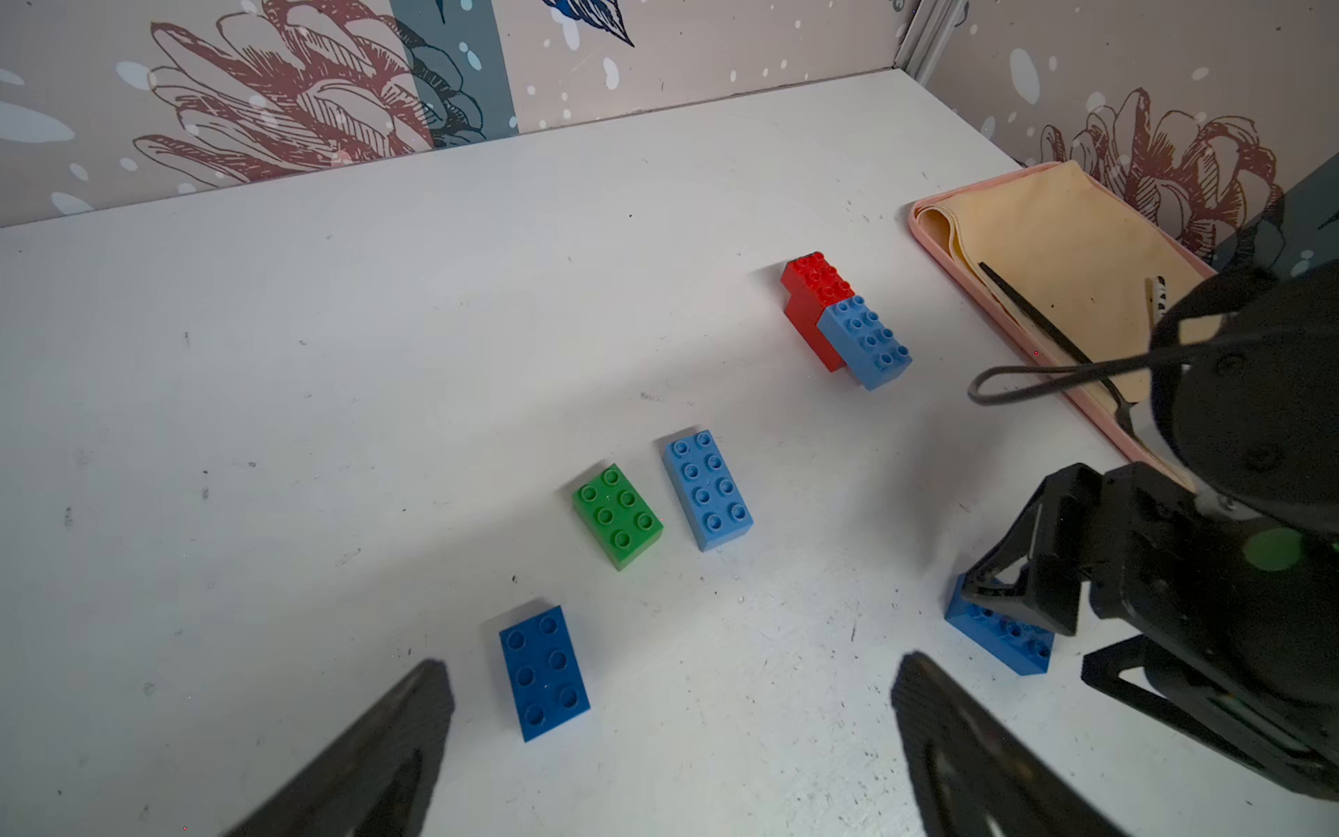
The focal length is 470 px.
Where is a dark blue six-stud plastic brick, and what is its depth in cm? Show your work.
Position in the image: (542, 673)
Edge pixels: (510, 683), (578, 662)
Size in pixels = √((578 − 510)² + (683 − 662)²) = 71 px
Actual size ≈ 3.2 cm
Distance = focal length × actual size ÷ size in pixels = 470 × 3.2 ÷ 71 = 21.2 cm
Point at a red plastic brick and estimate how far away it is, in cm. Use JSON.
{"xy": [816, 279], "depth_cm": 35.5}
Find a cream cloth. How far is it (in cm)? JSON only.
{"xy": [1052, 232], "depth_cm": 48.0}
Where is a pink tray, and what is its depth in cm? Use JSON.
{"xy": [919, 214], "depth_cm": 45.4}
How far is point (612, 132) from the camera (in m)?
0.49
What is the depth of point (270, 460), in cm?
28.2
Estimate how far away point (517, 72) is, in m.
0.48
